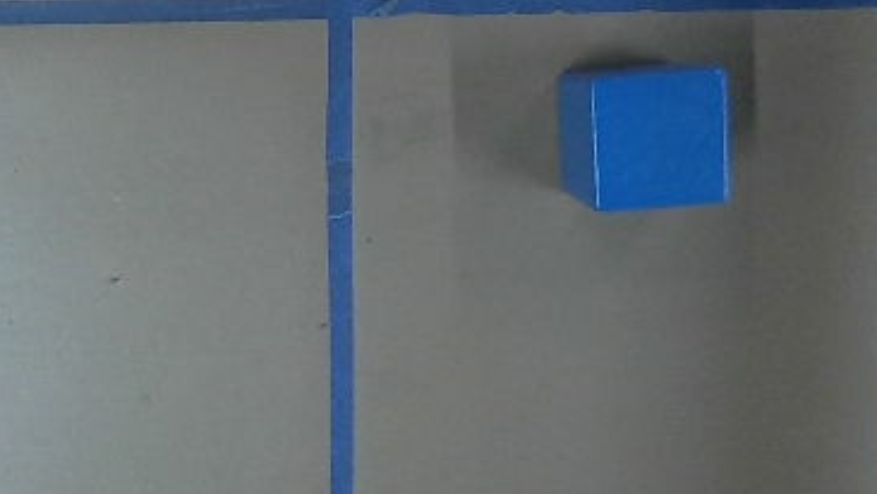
Operator: I'm curious how wide the blue block is. Answer in cm. A rough figure will do. Number only.
Robot: 6
